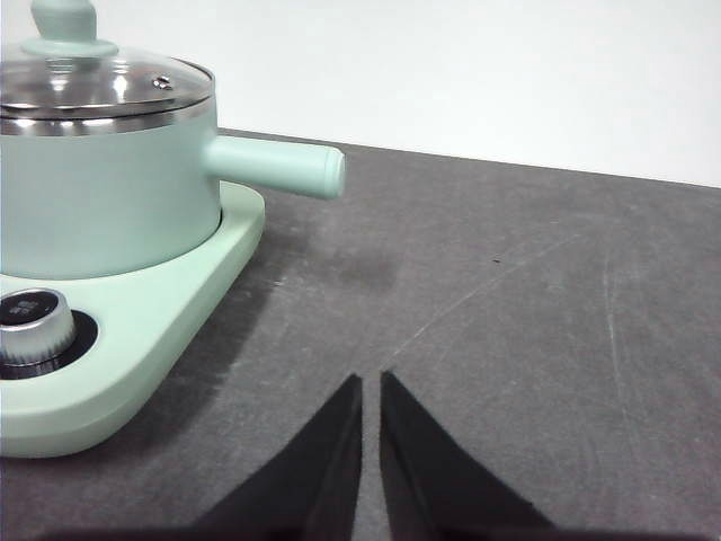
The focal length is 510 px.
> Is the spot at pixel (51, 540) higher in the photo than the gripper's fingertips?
no
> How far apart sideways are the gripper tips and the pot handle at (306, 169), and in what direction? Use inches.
1.5 inches left
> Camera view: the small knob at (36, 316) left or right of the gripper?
left
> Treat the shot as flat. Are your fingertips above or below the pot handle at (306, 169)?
below
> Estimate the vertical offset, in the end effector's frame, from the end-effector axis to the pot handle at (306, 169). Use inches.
0.8 inches up
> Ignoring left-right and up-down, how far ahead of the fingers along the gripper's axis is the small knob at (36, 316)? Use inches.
3.7 inches
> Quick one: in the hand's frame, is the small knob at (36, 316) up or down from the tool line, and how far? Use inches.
1.1 inches down
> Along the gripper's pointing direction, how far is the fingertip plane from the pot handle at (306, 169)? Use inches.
7.5 inches
